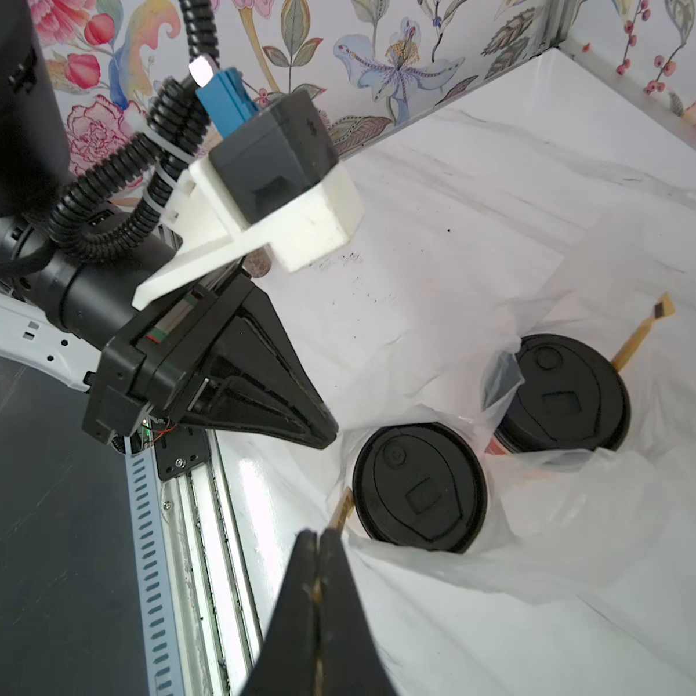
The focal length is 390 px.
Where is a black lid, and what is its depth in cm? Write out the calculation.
Pixel: (419, 484)
Endpoints: (353, 480), (485, 491)
Apparent size = √((485 − 353)² + (491 − 480)²) = 132 px
Real size ≈ 8.4 cm
Depth = focal length × real size ÷ apparent size = 390 × 8.4 ÷ 132 = 24.8 cm
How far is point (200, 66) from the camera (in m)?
0.111
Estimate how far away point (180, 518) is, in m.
0.472
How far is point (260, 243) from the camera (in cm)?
12.1
